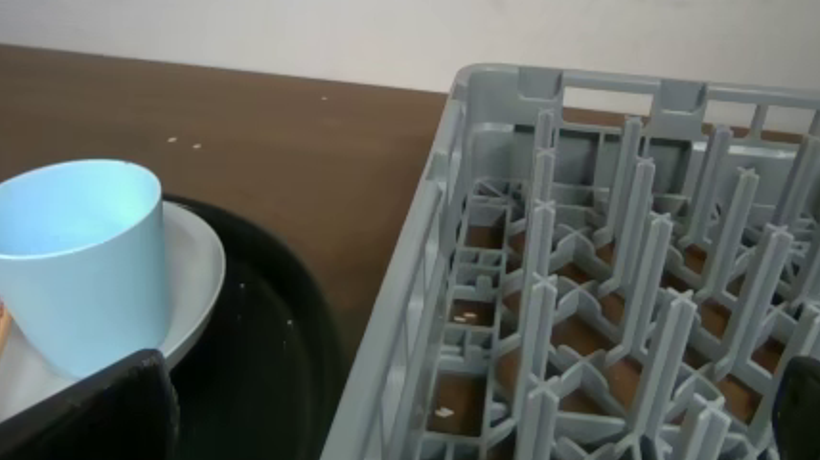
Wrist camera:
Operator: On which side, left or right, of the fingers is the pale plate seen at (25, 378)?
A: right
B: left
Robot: B
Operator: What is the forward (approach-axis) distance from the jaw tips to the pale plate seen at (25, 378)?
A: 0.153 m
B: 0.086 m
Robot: A
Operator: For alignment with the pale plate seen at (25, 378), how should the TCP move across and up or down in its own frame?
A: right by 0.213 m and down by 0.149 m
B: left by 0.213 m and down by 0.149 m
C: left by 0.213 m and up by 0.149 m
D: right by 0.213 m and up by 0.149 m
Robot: B
